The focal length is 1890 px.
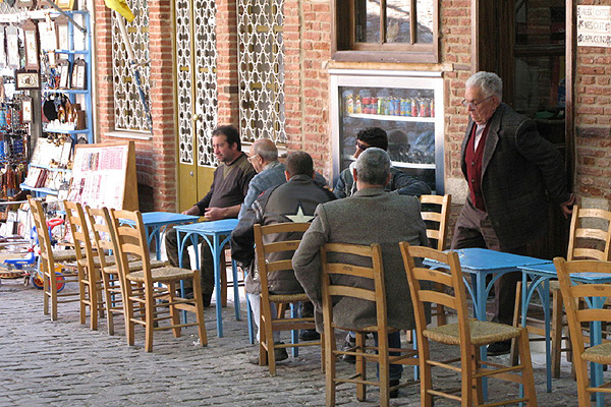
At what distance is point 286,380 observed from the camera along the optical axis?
12525mm

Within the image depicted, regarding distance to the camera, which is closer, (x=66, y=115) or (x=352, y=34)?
(x=352, y=34)

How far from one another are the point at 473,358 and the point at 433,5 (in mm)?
5521

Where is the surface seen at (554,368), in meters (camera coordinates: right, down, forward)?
(1.62, 1.08, 12.34)

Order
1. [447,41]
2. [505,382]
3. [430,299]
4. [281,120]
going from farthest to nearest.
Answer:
[281,120]
[447,41]
[505,382]
[430,299]

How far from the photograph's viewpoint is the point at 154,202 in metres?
22.6

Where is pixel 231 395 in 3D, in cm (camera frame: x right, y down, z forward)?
(-47, 122, 1200)

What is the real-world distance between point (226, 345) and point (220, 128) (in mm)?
2938

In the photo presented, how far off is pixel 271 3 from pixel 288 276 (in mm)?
7033

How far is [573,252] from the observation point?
41.4 feet

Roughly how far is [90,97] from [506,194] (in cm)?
1183

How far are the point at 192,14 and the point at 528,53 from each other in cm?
696

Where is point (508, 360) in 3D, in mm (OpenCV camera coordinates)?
(1406, 1089, 13089)

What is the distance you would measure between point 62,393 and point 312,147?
6.24 meters

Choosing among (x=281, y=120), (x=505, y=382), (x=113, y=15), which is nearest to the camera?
(x=505, y=382)

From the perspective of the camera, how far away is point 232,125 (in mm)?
18312

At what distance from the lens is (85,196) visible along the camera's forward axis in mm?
22496

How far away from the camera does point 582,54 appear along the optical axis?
44.0 feet

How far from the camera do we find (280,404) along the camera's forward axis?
456 inches

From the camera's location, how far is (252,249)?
1338 cm

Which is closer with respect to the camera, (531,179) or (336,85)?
(531,179)

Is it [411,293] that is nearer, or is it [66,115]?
[411,293]

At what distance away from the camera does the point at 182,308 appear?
14.7 meters
